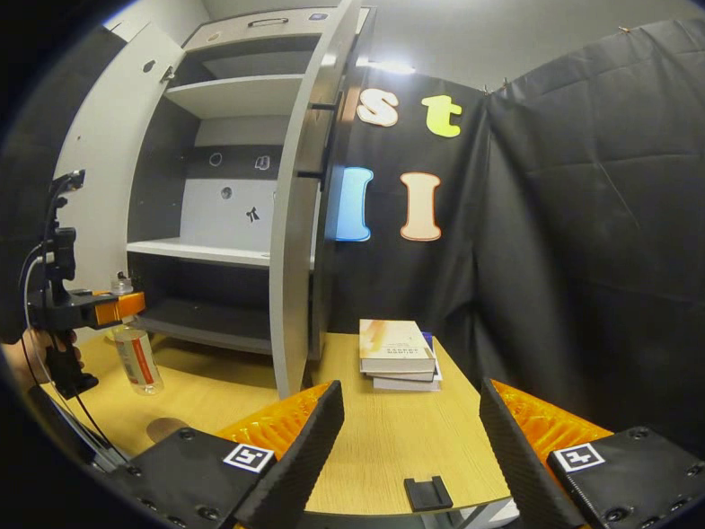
### The wooden table at x=383, y=446 and point x=476, y=383: how much farther off is the second one (millimetres)? Tell me briefly.
552 millimetres.

### Point x=532, y=223 and point x=478, y=251: how much farther off is the second one (millimetres)? Tell me briefly.
251 millimetres.

### Point x=568, y=383 and point x=423, y=94: how much farther off is the second one (millimetres)? Tell me briefly.
464 millimetres.

### Is point x=389, y=336 in excess of 1200 millimetres from the lens? Yes or no?
no

### What's the z-distance of point x=557, y=84 from the camera (millimetres)? Tell me briefly.
627 millimetres, roughly.

